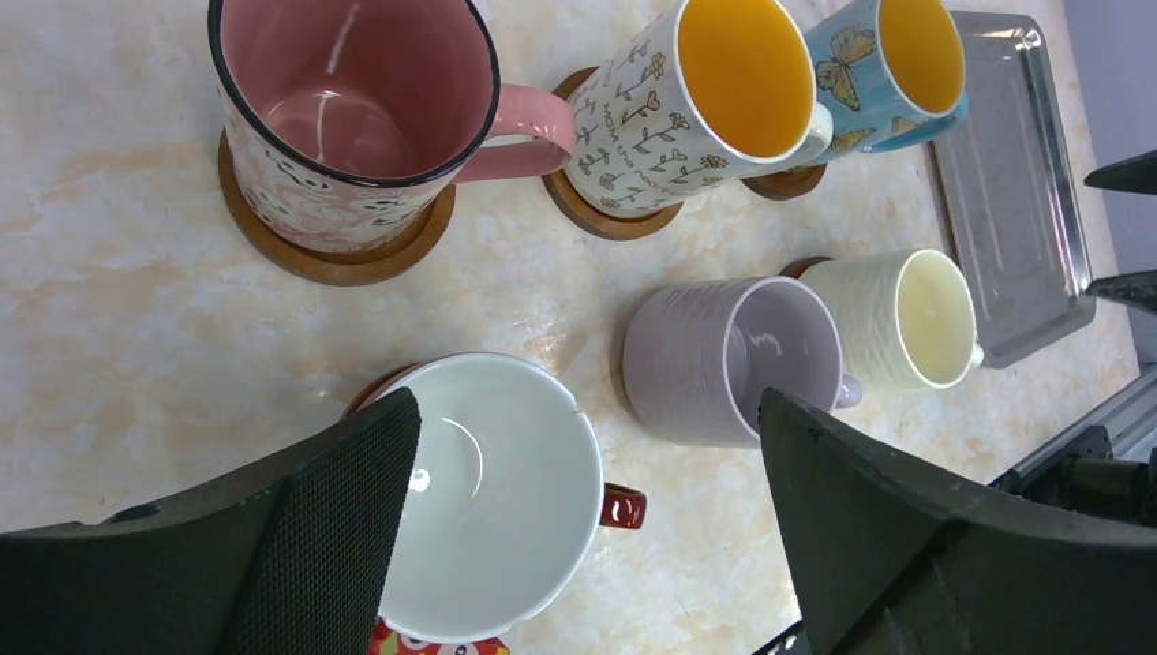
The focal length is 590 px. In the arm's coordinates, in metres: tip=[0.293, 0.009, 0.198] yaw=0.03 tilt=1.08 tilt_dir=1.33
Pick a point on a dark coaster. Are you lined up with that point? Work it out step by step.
Dark coaster: at (351, 269)
Spot straight below the gripper: (448, 407)
Gap right in the image ≈ -0.046 m
Gap up in the image ≈ 0.066 m
Image right, in the arm's axes = (cos(yaw), sin(yaw)) = (cos(0.03), sin(0.03)) = (1.000, 0.030)
Image up, in the arm's axes = (-sin(yaw), cos(yaw)) = (-0.030, 1.000)
Move = gap right * image right + gap up * image up = -0.046 * (1.000, 0.030) + 0.066 * (-0.030, 1.000) = (-0.048, 0.065) m
Target = tip + move = (0.293, 0.009) + (-0.048, 0.065) = (0.245, 0.074) m
Length of the move = sqrt((-0.048)^2 + 0.065^2) = 0.081 m
Lined up (within 0.02 m)? 0.081 >= 0.02, so no
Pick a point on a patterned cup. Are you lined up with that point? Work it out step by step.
Patterned cup: at (669, 96)
Spot straight below the gripper: (448, 407)
Gap right in the image ≈ 0.068 m
Gap up in the image ≈ 0.133 m
Image right, in the arm's axes = (cos(yaw), sin(yaw)) = (cos(0.03), sin(0.03)) = (1.000, 0.030)
Image up, in the arm's axes = (-sin(yaw), cos(yaw)) = (-0.030, 1.000)
Move = gap right * image right + gap up * image up = 0.068 * (1.000, 0.030) + 0.133 * (-0.030, 1.000) = (0.064, 0.135) m
Target = tip + move = (0.293, 0.009) + (0.064, 0.135) = (0.357, 0.144) m
Length of the move = sqrt(0.064^2 + 0.135^2) = 0.149 m
Lined up (within 0.02 m)? 0.149 >= 0.02, so no
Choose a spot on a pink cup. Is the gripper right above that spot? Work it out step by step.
Pink cup: at (367, 101)
Spot straight below the gripper: (448, 407)
Gap right in the image ≈ -0.046 m
Gap up in the image ≈ 0.148 m
Image right, in the arm's axes = (cos(yaw), sin(yaw)) = (cos(0.03), sin(0.03)) = (1.000, 0.030)
Image up, in the arm's axes = (-sin(yaw), cos(yaw)) = (-0.030, 1.000)
Move = gap right * image right + gap up * image up = -0.046 * (1.000, 0.030) + 0.148 * (-0.030, 1.000) = (-0.050, 0.147) m
Target = tip + move = (0.293, 0.009) + (-0.050, 0.147) = (0.243, 0.156) m
Length of the move = sqrt((-0.050)^2 + 0.147^2) = 0.155 m
Lined up (within 0.02 m)? 0.155 >= 0.02, so no
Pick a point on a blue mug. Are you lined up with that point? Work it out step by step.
Blue mug: at (882, 119)
Spot straight below the gripper: (448, 407)
Gap right in the image ≈ 0.234 m
Gap up in the image ≈ 0.171 m
Image right, in the arm's axes = (cos(yaw), sin(yaw)) = (cos(0.03), sin(0.03)) = (1.000, 0.030)
Image up, in the arm's axes = (-sin(yaw), cos(yaw)) = (-0.030, 1.000)
Move = gap right * image right + gap up * image up = 0.234 * (1.000, 0.030) + 0.171 * (-0.030, 1.000) = (0.229, 0.178) m
Target = tip + move = (0.293, 0.009) + (0.229, 0.178) = (0.522, 0.187) m
Length of the move = sqrt(0.229^2 + 0.178^2) = 0.290 m
Lined up (within 0.02 m)? 0.290 >= 0.02, so no
